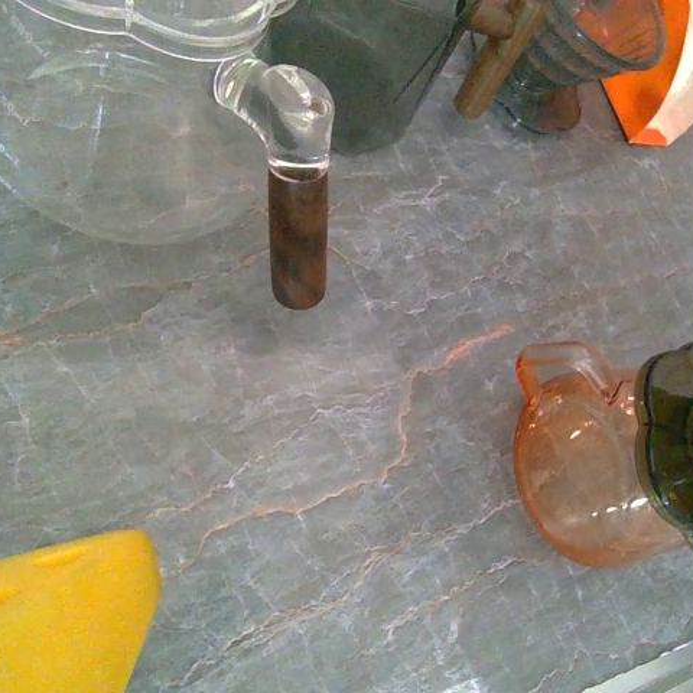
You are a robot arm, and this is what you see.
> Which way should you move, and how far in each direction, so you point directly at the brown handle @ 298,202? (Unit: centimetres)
4.7 cm left, then 3.2 cm up
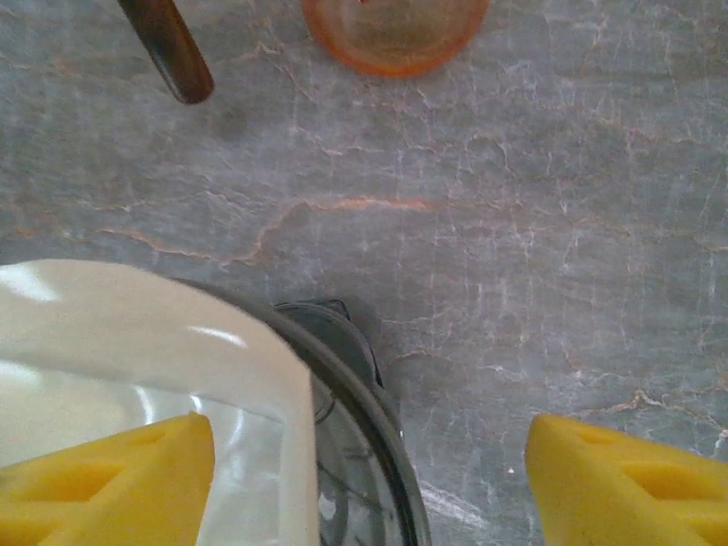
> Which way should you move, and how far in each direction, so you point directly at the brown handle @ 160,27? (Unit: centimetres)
9.0 cm left, then 8.3 cm up
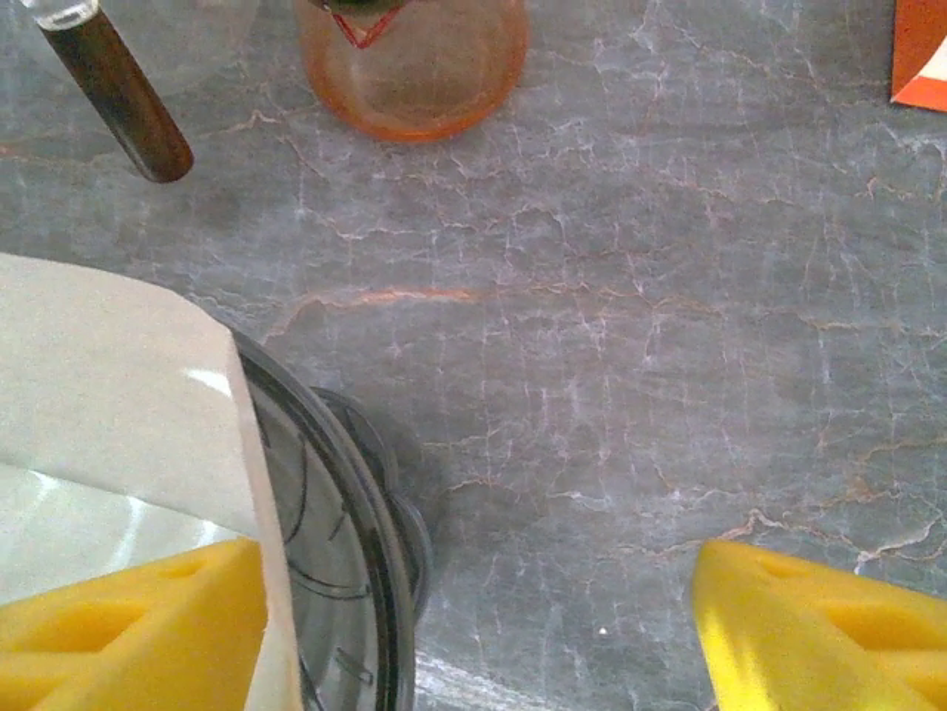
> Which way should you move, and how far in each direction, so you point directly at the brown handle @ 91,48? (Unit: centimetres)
13.0 cm left, then 7.9 cm up
